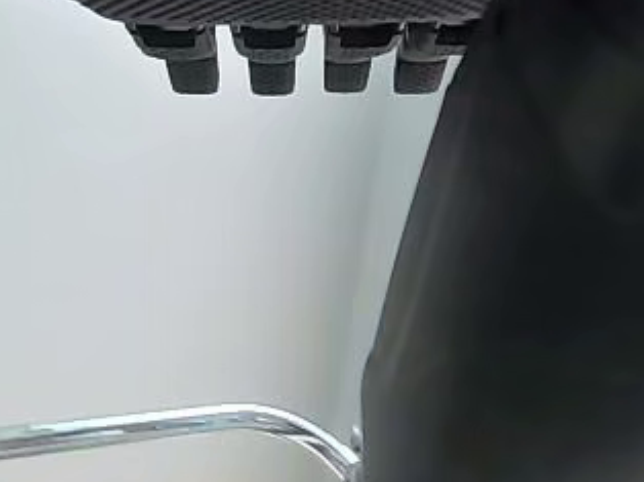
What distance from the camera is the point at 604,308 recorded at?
0.057 metres

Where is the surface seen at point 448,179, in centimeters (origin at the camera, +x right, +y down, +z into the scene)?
(1.3, -0.6, 6.3)

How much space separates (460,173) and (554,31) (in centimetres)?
1.5

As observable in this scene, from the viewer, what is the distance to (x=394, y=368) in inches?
2.79

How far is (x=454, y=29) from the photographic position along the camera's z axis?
10.3 cm

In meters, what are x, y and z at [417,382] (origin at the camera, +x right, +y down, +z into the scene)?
(0.010, 0.015, 0.068)

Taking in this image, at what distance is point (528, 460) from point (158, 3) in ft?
0.216

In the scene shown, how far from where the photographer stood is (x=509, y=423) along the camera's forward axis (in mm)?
62

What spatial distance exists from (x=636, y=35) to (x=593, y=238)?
1.7cm

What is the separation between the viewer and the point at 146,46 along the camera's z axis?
4.39 inches

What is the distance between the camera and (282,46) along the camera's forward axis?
122 mm

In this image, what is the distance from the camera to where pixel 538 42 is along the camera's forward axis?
2.13 inches

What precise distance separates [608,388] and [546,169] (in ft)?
0.068

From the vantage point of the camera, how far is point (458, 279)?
0.063m

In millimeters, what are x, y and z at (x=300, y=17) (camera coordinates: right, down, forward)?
(-3, -31, 82)

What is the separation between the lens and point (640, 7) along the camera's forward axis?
0.166ft
